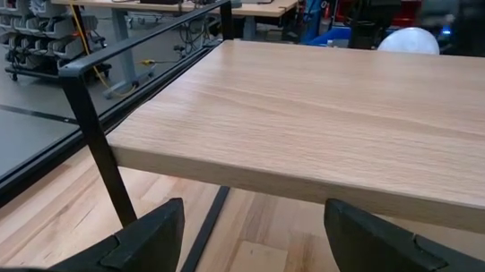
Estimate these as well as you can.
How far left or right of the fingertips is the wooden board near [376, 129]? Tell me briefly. Probably 65mm right.
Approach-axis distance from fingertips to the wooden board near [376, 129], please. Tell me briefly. 49mm or so.
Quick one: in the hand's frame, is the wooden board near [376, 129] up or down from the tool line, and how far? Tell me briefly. Looks like 21mm up.
